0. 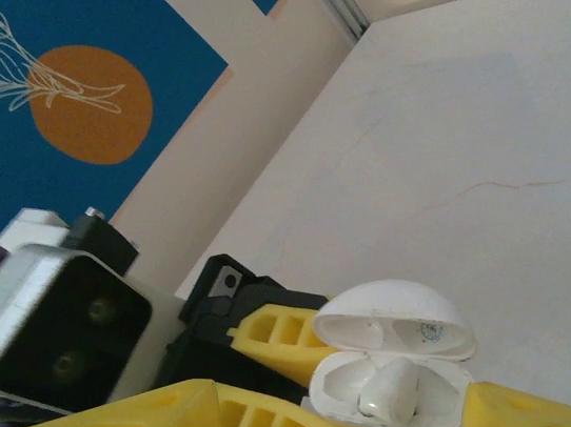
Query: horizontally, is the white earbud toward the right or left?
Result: right
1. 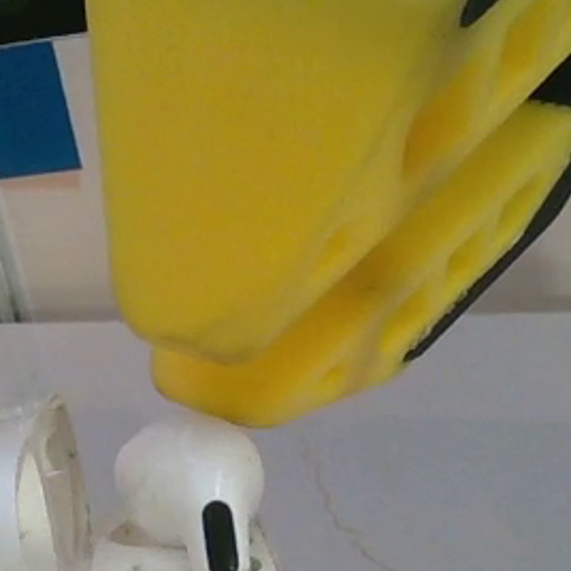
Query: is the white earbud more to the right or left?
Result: left
